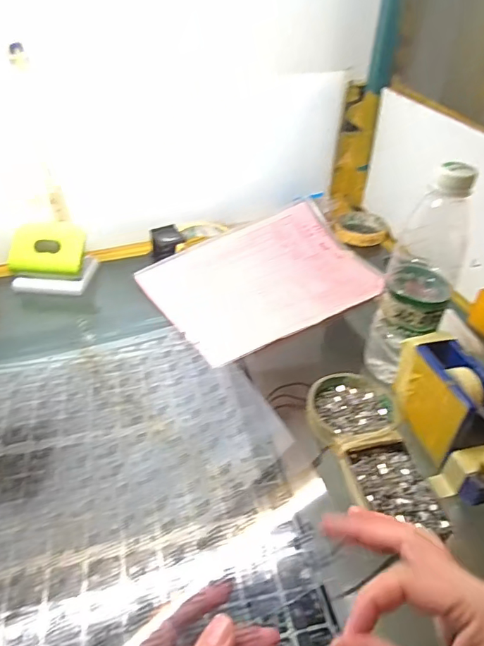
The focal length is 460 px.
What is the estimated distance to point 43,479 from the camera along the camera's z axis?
0.399m

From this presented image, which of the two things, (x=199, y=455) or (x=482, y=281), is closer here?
(x=199, y=455)

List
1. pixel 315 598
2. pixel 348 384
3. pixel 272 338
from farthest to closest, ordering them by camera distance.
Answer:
pixel 272 338, pixel 348 384, pixel 315 598

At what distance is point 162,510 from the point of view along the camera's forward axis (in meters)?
0.344

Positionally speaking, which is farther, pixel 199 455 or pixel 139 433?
pixel 139 433

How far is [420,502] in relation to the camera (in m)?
0.384

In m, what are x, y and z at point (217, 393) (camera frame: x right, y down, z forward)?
(-0.025, 0.069, 0.456)

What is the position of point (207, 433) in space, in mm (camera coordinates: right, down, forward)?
(-31, 96, 407)

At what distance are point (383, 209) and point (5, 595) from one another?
73.5cm

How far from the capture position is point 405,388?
453 mm

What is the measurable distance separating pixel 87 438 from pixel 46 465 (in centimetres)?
4.1

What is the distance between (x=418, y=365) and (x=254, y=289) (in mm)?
274

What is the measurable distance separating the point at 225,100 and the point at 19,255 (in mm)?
435

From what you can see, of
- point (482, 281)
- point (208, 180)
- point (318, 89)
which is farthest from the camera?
point (208, 180)

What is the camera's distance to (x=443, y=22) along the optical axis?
783 mm

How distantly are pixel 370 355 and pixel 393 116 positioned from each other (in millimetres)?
406

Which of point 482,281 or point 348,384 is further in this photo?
point 482,281

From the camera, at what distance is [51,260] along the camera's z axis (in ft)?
2.001

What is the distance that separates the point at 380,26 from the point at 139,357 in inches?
23.86

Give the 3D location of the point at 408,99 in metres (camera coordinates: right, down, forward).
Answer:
(0.237, -0.318, 0.662)

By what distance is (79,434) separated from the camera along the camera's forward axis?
43.9 centimetres

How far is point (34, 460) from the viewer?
416 mm

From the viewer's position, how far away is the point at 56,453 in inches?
16.64
